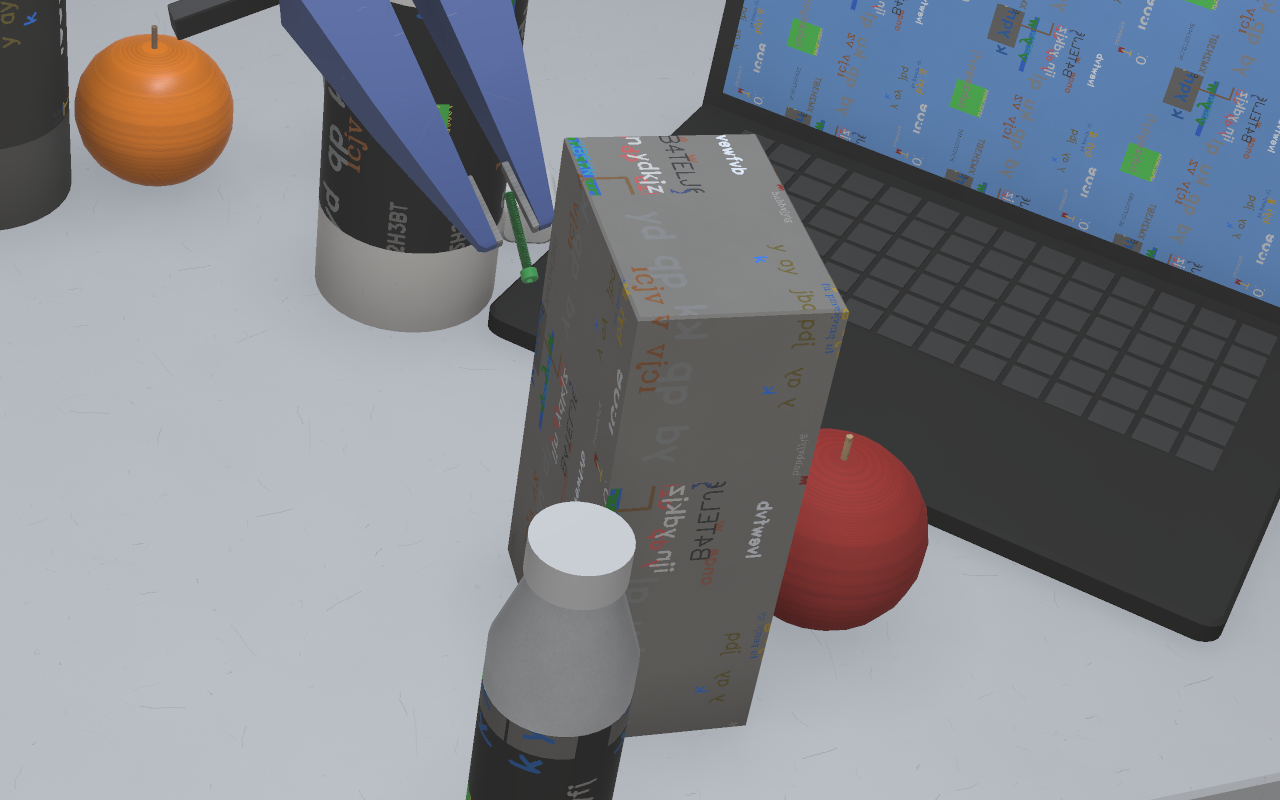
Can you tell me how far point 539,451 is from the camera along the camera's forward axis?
2.379ft

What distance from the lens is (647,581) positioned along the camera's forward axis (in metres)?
0.67

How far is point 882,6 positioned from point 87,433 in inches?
16.02

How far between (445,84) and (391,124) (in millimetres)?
222

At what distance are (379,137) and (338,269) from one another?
273 millimetres

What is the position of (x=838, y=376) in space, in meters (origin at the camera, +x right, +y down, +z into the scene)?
(0.082, -0.010, 0.873)

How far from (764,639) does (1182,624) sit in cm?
18.4

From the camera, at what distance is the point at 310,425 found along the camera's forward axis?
0.82 meters

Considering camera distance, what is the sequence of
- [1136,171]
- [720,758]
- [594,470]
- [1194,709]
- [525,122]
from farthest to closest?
1. [1136,171]
2. [1194,709]
3. [720,758]
4. [594,470]
5. [525,122]

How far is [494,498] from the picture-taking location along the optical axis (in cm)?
80.3

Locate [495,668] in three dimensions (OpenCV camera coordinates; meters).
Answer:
(-0.041, 0.076, 0.602)

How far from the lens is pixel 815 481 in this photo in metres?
0.73

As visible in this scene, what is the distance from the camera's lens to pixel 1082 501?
83.2 centimetres

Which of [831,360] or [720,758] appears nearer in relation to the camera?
[831,360]

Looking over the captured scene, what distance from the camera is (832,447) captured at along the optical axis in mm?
747

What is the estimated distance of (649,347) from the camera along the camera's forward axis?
1.997ft

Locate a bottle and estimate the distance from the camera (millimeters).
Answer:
(559,664), 591 millimeters

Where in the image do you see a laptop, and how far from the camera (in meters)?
(1038, 267), 0.956 meters

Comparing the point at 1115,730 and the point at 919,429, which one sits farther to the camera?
the point at 919,429
